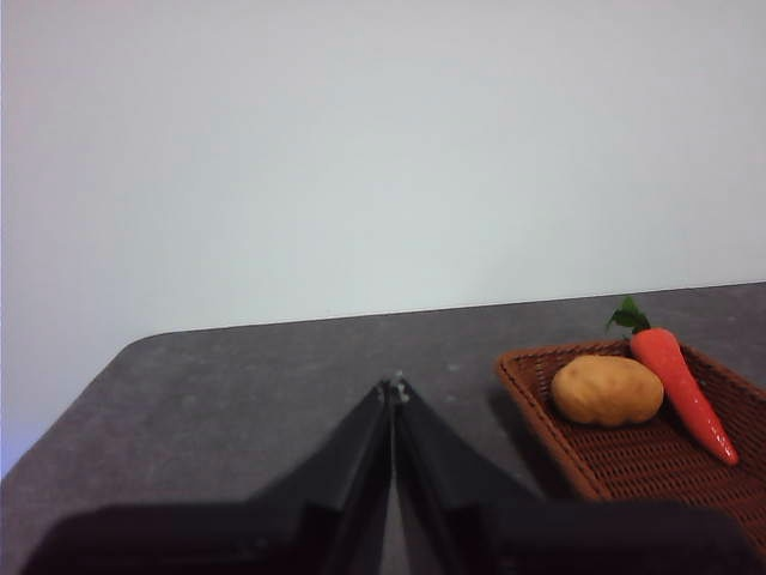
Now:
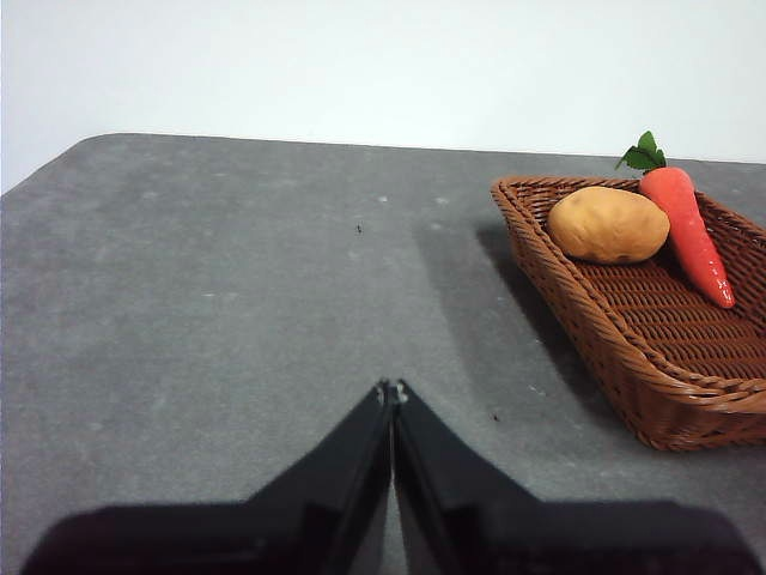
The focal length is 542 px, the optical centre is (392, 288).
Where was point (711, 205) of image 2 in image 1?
[699, 360]
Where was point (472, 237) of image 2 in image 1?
[485, 407]
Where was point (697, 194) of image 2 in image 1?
[684, 350]
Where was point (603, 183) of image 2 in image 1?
[597, 348]
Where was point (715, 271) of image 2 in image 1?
[713, 428]
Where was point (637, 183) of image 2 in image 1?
[628, 344]
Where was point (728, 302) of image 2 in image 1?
[731, 459]
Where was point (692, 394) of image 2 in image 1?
out of view
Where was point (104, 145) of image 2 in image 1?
[146, 349]
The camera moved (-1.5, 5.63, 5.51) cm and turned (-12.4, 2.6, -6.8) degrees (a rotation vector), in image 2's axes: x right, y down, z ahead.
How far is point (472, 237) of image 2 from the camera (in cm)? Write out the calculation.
Match in image 1: (485, 407)
Lens distortion: small
Without the rotation = (485, 407) rotated by (12.4, -2.6, 6.8) degrees = (450, 296)
Disparity in y = 296 − 237 = 59 px
Pixels from centre = 296 − 288 = 8 px
Depth = (focal length × move down − pixels from centre × move ahead) / disparity = (542 × 5.63 − 8 × 5.51) / 59 = (3051.46 − 44.08) / 59 = 3007.38 / 59 = 51.0 cm
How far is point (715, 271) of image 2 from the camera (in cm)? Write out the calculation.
Match in image 1: (713, 428)
Lens distortion: small
Without the rotation = (713, 428) rotated by (12.4, -2.6, 6.8) degrees = (659, 339)
Disparity in y = 339 − 271 = 68 px
Pixels from centre = 339 − 288 = 51 px
Depth = (focal length × move down − pixels from centre × move ahead) / disparity = (542 × 5.63 − 51 × 5.51) / 68 = (3051.46 − 281.01) / 68 = 2770.45 / 68 = 40.7 cm
